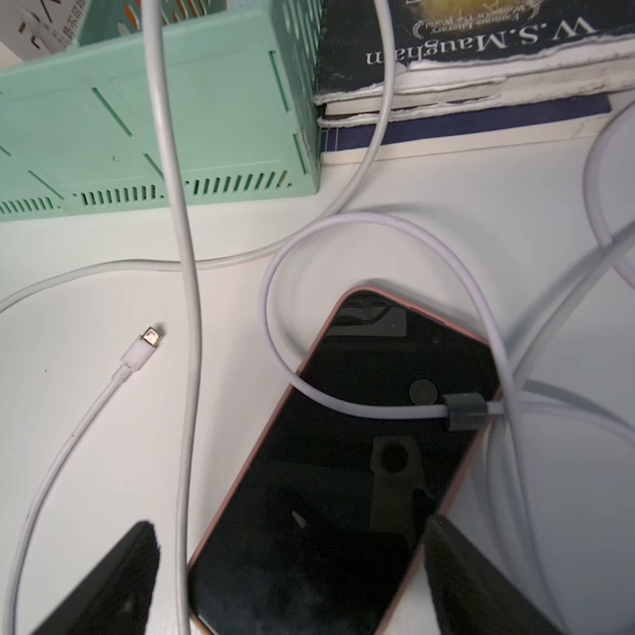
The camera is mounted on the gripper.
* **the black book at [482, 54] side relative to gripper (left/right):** right
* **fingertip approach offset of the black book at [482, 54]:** 135 millimetres
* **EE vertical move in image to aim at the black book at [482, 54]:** up
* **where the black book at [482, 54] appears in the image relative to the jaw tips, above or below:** above
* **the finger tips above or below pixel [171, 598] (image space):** above
